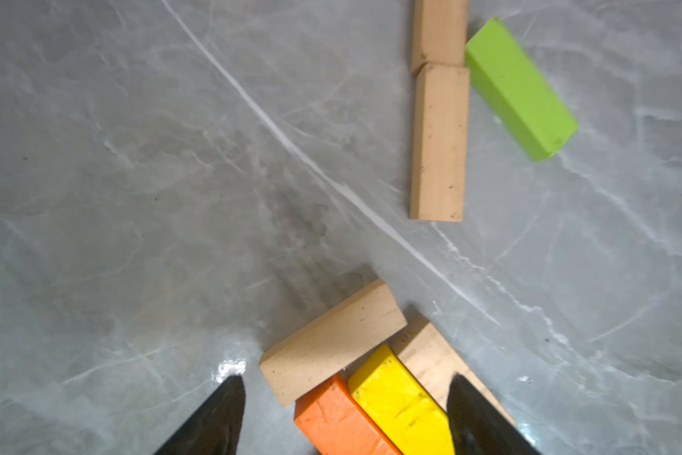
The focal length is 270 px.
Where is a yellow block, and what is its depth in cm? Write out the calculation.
Position in the image: (399, 411)
Edges: (391, 440), (435, 402)
Size in pixels = sqrt((435 - 391)^2 + (440 - 402)^2) = 58 px
True size: about 3.0 cm
Distance = focal length * true size / size in pixels = 270 * 3.0 / 58 = 14.0 cm
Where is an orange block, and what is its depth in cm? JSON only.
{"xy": [349, 437], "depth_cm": 14.1}
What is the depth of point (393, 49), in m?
0.153
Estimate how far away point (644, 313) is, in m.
0.176
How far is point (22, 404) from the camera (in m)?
0.137
